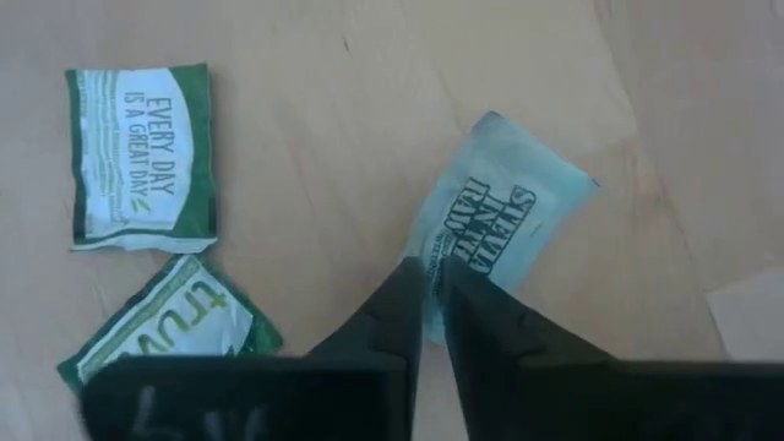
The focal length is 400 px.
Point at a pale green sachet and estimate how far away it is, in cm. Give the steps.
Pixel: (507, 214)
Edges: (431, 194), (529, 273)
Size in pixels = sqrt((529 - 431)^2 + (273 - 194)^2) = 126 px
Physical size: about 3.3 cm
Distance from the camera = focal length * physical size / size in pixels = 400 * 3.3 / 126 = 10.5 cm
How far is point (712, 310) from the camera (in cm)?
10.9
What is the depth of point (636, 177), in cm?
10.9
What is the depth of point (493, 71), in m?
0.108
